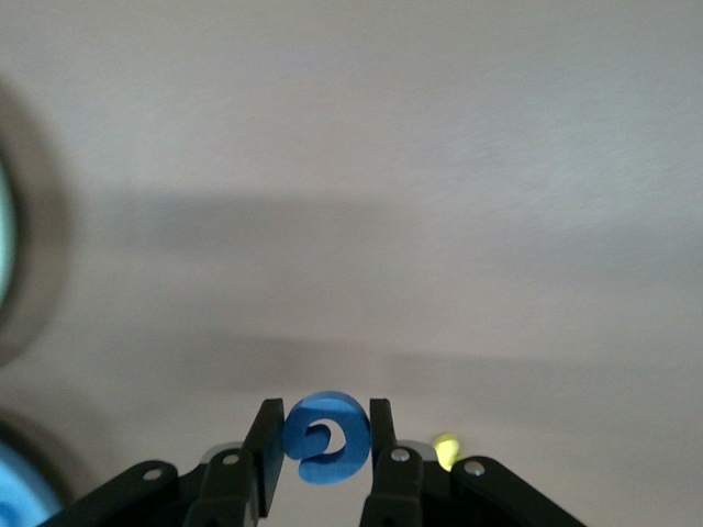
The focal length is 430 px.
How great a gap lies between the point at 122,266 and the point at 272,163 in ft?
0.339

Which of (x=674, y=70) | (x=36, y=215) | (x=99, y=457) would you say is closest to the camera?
(x=674, y=70)

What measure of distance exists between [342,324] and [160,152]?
0.133m

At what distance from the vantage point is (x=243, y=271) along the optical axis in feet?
0.760

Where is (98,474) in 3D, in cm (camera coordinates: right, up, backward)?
(-15.8, -13.0, -26.0)

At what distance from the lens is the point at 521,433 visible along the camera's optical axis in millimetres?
237

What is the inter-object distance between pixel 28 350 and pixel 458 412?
0.254 metres

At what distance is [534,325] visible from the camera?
226 millimetres

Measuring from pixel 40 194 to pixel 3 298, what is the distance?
0.217ft

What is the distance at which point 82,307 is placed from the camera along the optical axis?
0.793ft

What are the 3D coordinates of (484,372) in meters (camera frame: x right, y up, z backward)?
(0.072, -0.059, -0.232)

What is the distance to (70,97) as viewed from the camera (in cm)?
22.2

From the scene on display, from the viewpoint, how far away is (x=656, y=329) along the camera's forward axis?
223 mm

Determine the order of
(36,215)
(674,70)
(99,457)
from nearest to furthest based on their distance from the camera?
(674,70) < (36,215) < (99,457)

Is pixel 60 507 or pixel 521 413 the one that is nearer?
pixel 521 413

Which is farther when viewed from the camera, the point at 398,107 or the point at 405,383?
the point at 405,383

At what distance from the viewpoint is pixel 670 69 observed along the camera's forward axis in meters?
0.201

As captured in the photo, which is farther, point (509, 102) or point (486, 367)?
point (486, 367)

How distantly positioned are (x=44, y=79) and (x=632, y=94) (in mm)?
298

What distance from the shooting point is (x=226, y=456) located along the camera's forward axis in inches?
4.57

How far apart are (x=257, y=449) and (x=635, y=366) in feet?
0.680

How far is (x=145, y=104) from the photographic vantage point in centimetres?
22.0

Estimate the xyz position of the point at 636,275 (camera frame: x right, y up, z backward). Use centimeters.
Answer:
(14.7, -0.5, -21.8)
